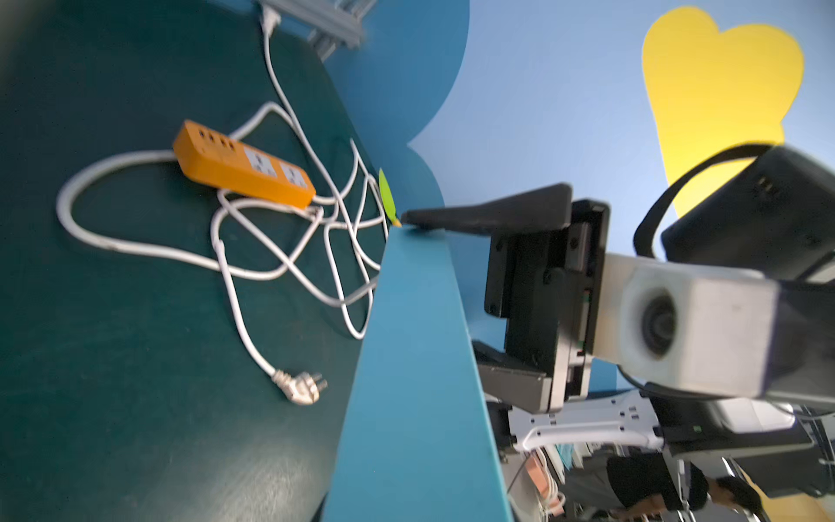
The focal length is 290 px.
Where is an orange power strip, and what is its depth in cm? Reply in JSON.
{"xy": [218, 162], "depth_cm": 29.7}
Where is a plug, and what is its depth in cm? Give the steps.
Position in the image: (302, 386)
Opposite edges: (278, 386), (322, 390)
Apparent size = sqrt((322 - 278)**2 + (390 - 386)**2) = 44 px
Actual size ~ 5.4 cm
Depth = focal length * actual size / apparent size = 290 * 5.4 / 44 = 35.6 cm
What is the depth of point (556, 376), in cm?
15.0
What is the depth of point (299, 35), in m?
0.549
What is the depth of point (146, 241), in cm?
26.8
